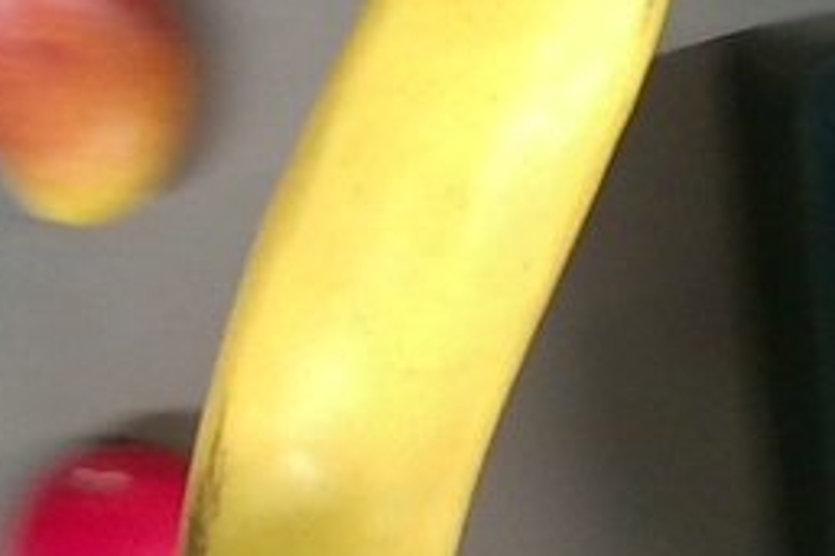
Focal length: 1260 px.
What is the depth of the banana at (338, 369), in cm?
14.1
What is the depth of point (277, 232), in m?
0.142
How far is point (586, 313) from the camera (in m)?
0.382
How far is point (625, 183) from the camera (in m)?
0.372
